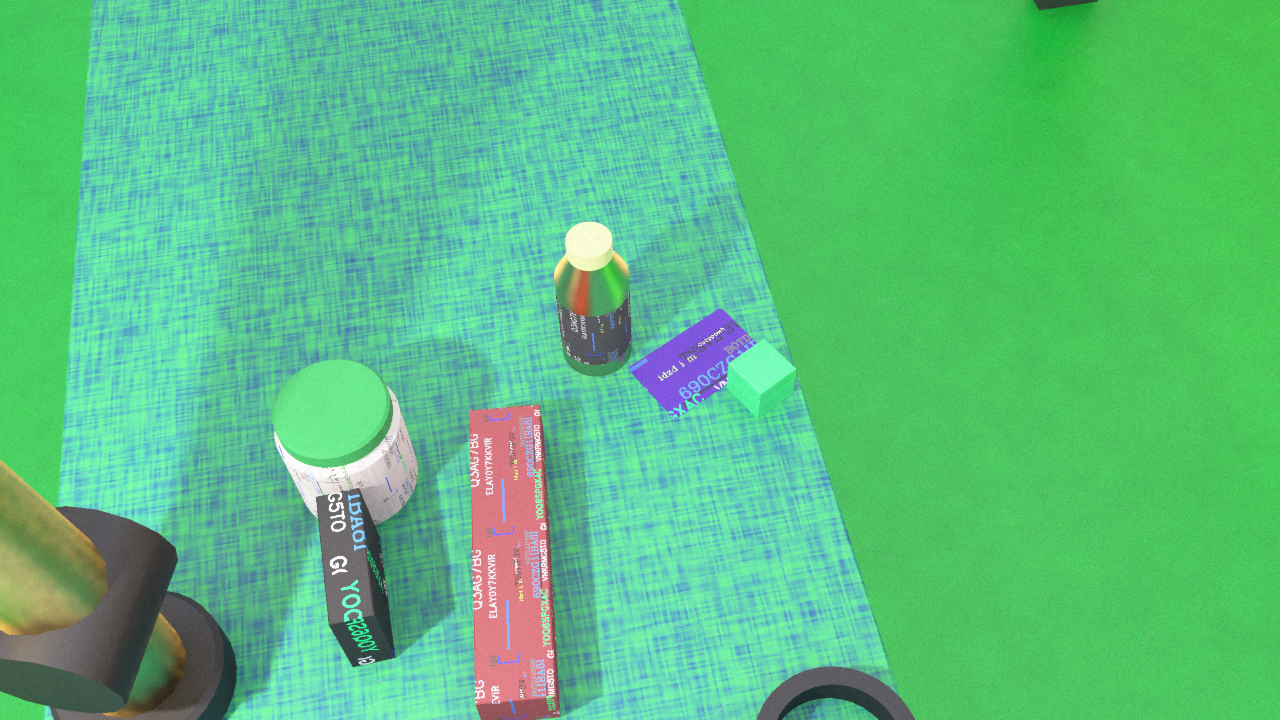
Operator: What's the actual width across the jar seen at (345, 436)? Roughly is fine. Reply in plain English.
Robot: About 3 inches, judging by the image.
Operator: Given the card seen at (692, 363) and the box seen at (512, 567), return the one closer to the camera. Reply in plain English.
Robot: The box is closest.
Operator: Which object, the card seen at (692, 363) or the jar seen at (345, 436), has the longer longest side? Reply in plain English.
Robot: The jar.
